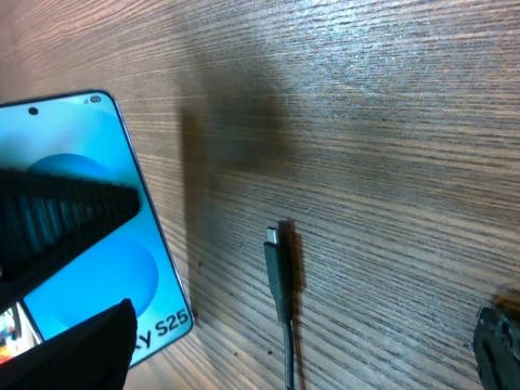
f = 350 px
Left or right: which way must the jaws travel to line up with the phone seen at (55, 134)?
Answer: Left.
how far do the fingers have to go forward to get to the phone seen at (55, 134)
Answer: 80 mm.
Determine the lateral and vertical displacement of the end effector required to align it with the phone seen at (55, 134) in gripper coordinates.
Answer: Left: 113 mm / up: 31 mm.
